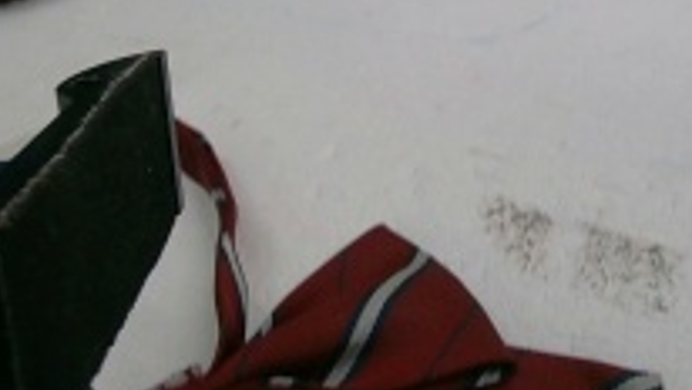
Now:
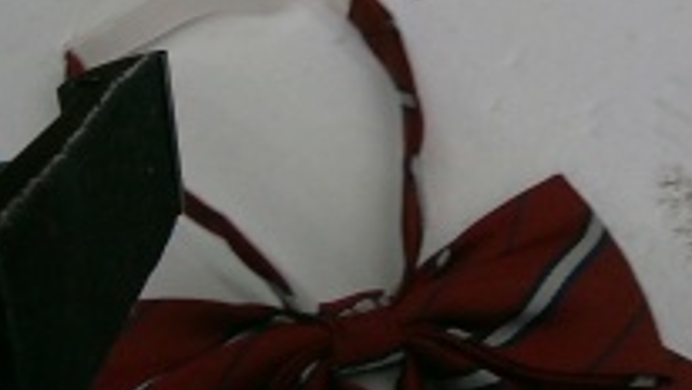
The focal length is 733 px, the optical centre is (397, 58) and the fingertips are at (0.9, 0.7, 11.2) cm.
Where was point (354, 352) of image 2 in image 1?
out of view
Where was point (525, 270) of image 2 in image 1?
[346, 303]
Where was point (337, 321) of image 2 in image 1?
out of view
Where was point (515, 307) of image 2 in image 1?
[340, 342]
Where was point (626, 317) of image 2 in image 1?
[455, 322]
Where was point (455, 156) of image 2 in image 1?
[280, 242]
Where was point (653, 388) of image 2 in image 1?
[500, 382]
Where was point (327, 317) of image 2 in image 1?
out of view
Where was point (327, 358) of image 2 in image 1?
out of view
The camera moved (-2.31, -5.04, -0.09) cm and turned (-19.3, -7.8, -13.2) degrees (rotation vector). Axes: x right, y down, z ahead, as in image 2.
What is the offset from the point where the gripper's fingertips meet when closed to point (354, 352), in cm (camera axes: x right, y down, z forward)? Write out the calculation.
Match in image 1: out of view, so can't triangulate
Estimated depth ≈ 15.4 cm
Right of the camera = (x - centre x) * depth / focal length = (354 - 397) * 15.4 / 733 = -0.9 cm
Down from the camera = (y - centre y) * depth / focal length = (352 - 58) * 15.4 / 733 = 6.2 cm
From the fingertips = (right, down, depth) - fingertips = (-0.9, 6.2, 15.4) - (0.9, 0.7, 11.2) = (-1.8, 5.5, 4.2) cm
If I closed now, would that point be between the fingertips? no
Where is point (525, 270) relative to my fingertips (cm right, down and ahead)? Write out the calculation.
Match in image 1: (346, 303)
Lens distortion: small
Corrected for the turn = (346, 303) rotated by (19.3, 7.8, 13.2) degrees = (422, 43)
Shift in y = 43 - 270 = -227 px
Pixels from centre = 43 - 58 = -15 px
Depth = (focal length * move down - pixels from centre * move ahead) / shift = (733 * (-5.04) - (-15) * (-0.09)) / (-227) = (-3694.32 - 1.35) / (-227) = -3695.67 / (-227) = 16.3 cm
Right of the camera = (x - centre x) * depth / focal length = (525 - 397) * 16.3 / 733 = 2.8 cm
Down from the camera = (y - centre y) * depth / focal length = (270 - 58) * 16.3 / 733 = 4.7 cm
From the fingertips = (right, down, depth) - fingertips = (2.8, 4.7, 16.3) - (0.9, 0.7, 11.2) = (1.9, 4.0, 5.1) cm
If I closed now, would that point be between the fingertips? no
